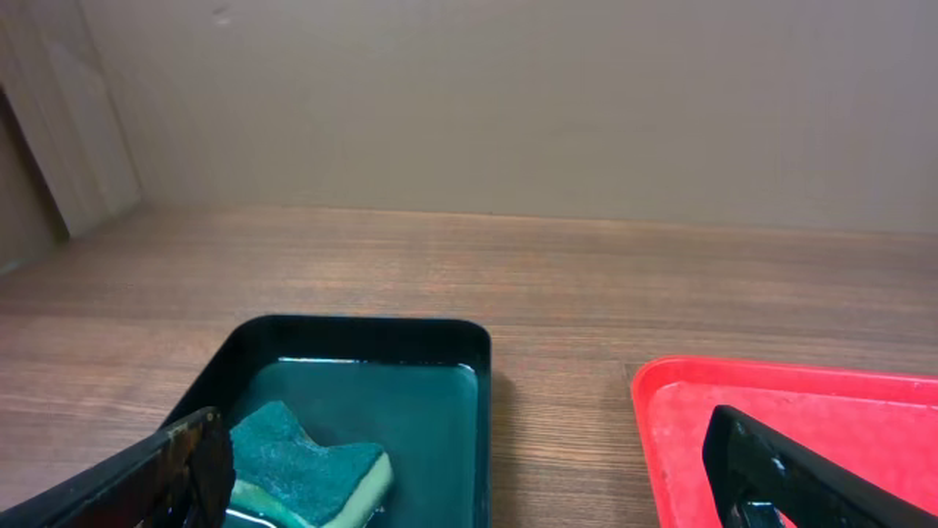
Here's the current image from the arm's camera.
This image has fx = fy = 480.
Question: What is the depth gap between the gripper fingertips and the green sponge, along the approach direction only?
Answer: 9.8 centimetres.

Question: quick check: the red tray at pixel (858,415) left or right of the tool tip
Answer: Right.

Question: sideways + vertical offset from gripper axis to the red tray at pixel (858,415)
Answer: Right by 26.4 centimetres, down by 15.9 centimetres.

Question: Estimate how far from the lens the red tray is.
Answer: 31.9 centimetres.

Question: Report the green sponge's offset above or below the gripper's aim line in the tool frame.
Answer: Down by 13.6 centimetres.

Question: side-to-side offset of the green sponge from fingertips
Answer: Left by 7.9 centimetres.

